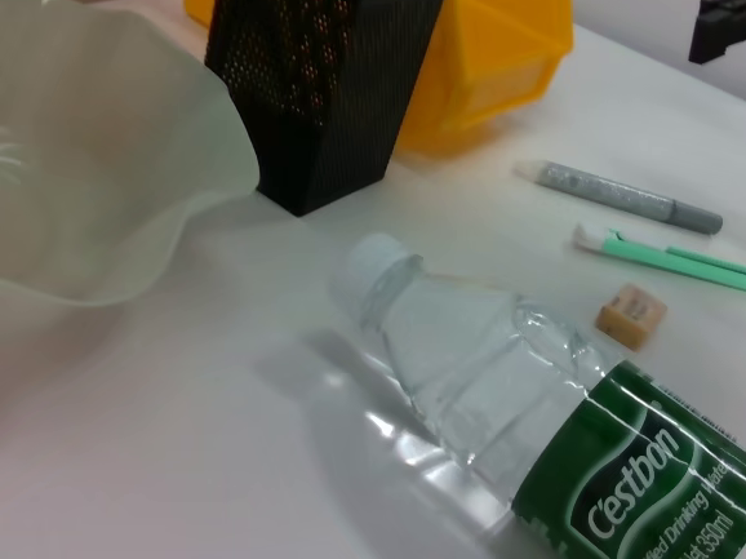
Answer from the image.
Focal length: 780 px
- Judging by the image, how wide do you think the eraser is, in m? Digits only.
= 0.023
- Point to the bottle.
= (554, 417)
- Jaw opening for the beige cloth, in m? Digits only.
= Not found.
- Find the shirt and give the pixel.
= Shirt not visible.
